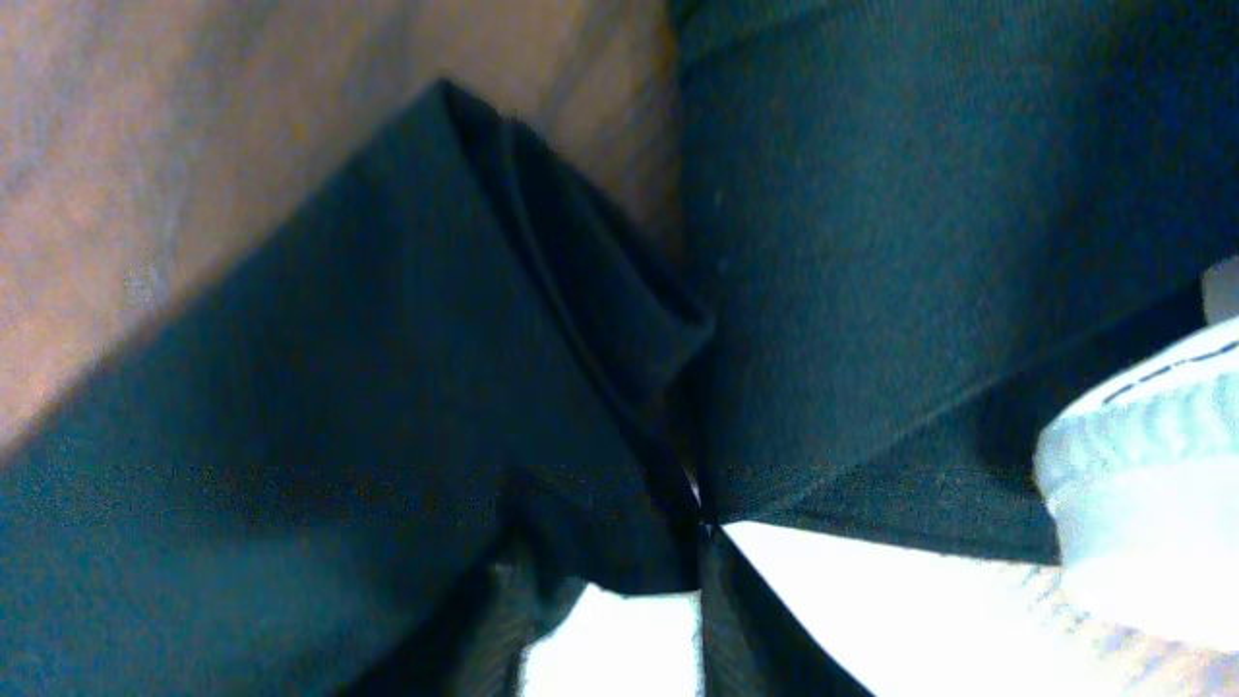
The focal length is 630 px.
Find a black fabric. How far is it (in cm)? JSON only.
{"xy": [961, 182], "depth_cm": 8.5}
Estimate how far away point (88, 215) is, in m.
0.093
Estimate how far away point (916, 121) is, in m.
0.082
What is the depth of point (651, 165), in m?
0.094
